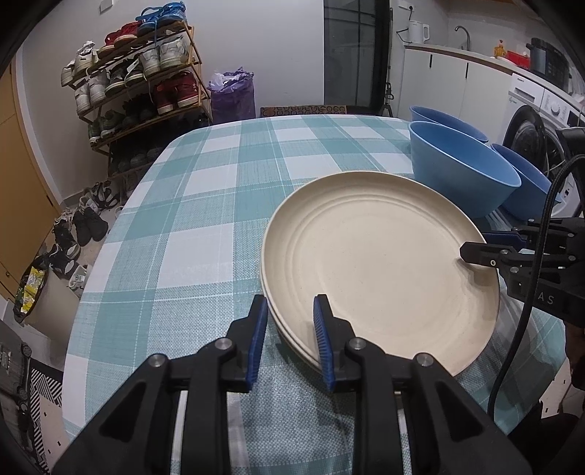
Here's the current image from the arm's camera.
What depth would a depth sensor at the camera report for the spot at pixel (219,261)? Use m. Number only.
0.198

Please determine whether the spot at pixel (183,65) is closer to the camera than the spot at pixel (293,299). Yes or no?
no

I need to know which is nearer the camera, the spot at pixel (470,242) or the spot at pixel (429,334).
spot at pixel (429,334)

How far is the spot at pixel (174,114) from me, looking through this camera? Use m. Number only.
0.793

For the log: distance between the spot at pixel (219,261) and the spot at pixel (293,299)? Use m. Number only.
0.088

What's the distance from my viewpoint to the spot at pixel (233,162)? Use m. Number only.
0.339

